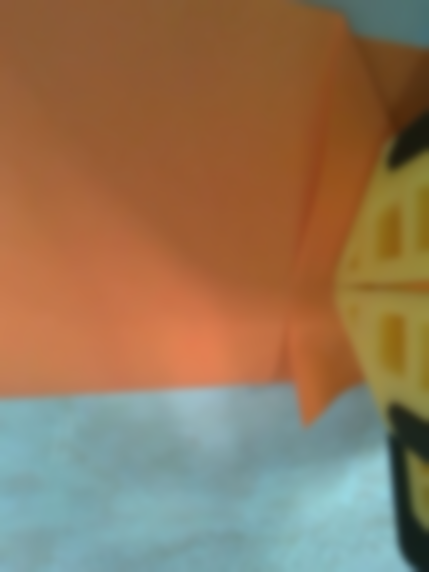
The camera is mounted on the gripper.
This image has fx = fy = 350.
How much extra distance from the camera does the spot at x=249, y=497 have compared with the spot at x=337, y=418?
By about 1.8 inches.
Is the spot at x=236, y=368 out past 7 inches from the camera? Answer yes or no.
no
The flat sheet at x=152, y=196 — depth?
It's about 2.8 inches away.
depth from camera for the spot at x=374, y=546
It's 12.7 inches away.
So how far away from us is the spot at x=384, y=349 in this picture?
Its depth is about 2.8 inches.
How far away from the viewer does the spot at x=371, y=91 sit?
The depth is 2.5 inches.
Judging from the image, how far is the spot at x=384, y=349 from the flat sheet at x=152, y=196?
About 2.2 inches, straight-line.
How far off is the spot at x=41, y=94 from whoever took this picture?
Estimated at 2.3 inches.
